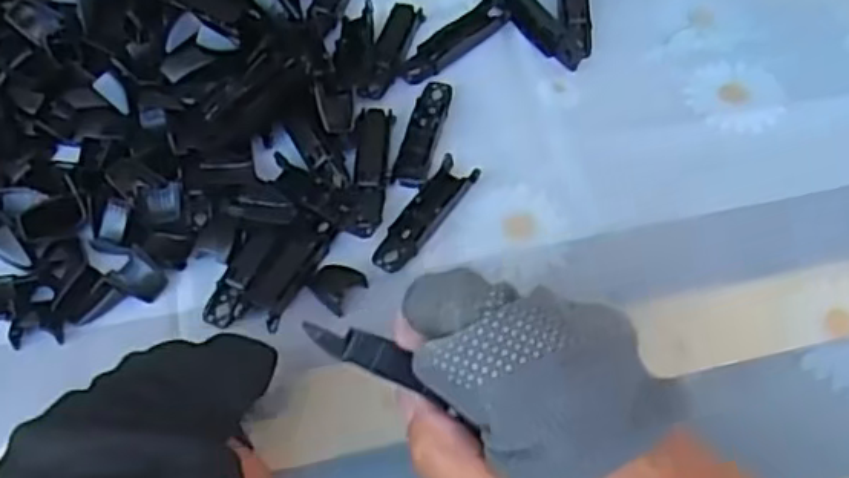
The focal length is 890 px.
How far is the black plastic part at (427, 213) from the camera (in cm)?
39.3
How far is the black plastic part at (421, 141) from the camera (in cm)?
42.2
